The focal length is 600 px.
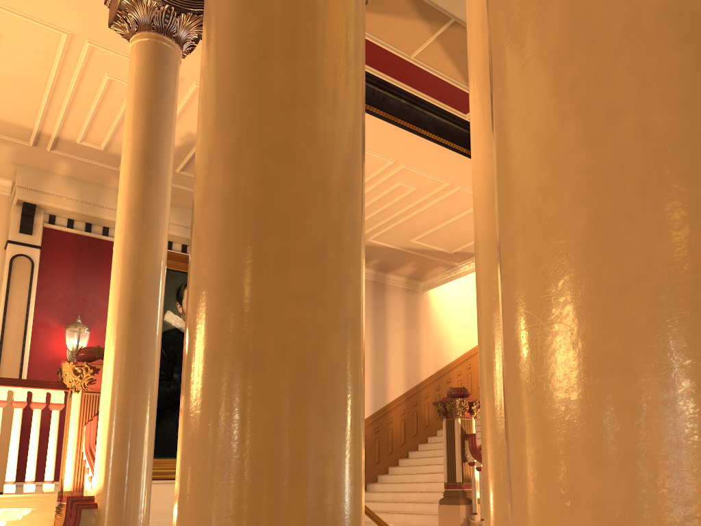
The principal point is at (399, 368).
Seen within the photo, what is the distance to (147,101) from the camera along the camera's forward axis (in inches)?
168

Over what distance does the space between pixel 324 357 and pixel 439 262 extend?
35.3 feet

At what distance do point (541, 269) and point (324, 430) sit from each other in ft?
2.11

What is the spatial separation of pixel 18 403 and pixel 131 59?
2.72 metres

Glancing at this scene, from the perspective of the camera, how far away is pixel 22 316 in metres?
7.77

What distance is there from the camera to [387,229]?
9.96 meters

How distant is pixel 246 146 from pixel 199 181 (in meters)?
0.12

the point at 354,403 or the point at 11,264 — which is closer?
the point at 354,403

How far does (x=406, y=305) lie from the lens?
1239 centimetres

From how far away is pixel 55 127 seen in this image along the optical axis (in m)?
6.98

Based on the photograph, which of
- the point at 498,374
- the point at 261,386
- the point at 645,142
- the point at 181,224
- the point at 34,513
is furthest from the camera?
the point at 181,224

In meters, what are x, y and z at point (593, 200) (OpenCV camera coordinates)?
(0.14, -0.12, 0.43)

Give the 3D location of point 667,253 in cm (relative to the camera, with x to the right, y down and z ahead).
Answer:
(17, -7, 39)

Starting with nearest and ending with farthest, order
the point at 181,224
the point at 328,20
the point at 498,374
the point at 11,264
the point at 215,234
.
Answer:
the point at 215,234, the point at 328,20, the point at 498,374, the point at 11,264, the point at 181,224

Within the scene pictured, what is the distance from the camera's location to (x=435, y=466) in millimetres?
10403

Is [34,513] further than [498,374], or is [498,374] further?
[34,513]

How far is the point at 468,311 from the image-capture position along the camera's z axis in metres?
13.5

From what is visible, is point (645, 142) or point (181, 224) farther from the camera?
point (181, 224)

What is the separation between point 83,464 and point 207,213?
430 cm

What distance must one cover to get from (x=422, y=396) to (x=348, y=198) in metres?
11.2

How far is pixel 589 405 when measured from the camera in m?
0.41

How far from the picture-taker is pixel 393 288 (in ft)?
40.2

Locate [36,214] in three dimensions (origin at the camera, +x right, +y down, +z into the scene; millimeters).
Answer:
(-4920, -2101, 8068)
